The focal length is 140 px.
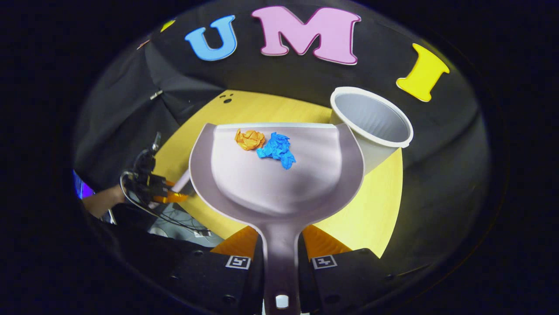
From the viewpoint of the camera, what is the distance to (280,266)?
7.2 centimetres

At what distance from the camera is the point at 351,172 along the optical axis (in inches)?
5.78

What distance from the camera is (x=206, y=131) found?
6.57 inches

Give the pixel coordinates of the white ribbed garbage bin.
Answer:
(370, 124)

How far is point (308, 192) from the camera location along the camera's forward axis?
6.23 inches

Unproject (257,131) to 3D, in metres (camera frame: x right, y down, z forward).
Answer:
(-0.031, -0.046, 0.183)

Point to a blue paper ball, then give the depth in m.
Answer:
(276, 149), 0.171 m

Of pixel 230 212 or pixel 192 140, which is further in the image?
pixel 192 140

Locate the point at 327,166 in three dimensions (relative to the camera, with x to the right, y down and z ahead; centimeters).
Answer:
(6.0, 0.7, 16.9)

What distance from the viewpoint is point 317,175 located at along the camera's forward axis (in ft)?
0.545

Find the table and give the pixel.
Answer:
[375,209]

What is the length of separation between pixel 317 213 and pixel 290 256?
2.39 inches

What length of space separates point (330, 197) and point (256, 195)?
0.086 m

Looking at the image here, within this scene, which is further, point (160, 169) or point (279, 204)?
point (160, 169)

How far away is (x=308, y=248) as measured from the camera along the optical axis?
0.273 feet

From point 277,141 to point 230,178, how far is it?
79mm

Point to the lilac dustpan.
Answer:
[279, 183]

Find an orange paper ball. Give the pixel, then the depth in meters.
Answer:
[250, 139], 0.174 meters

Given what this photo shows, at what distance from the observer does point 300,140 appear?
0.588 feet

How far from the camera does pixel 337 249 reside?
0.254ft

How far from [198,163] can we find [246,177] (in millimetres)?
61

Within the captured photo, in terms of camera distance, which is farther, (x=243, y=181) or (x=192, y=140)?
(x=192, y=140)
